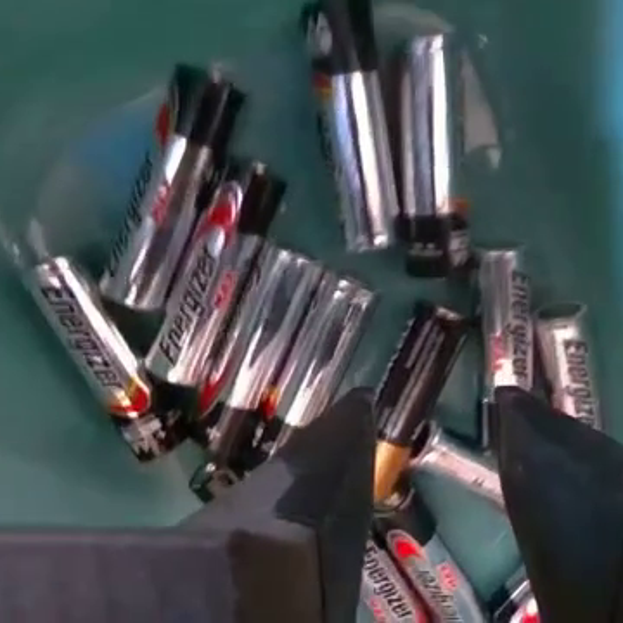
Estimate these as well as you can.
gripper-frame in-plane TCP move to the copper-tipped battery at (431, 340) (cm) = left 0.1, up 0.8
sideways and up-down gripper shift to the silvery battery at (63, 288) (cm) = left 7.8, up 2.1
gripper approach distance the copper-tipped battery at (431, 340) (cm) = 1.8
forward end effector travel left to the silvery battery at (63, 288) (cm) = 1.3
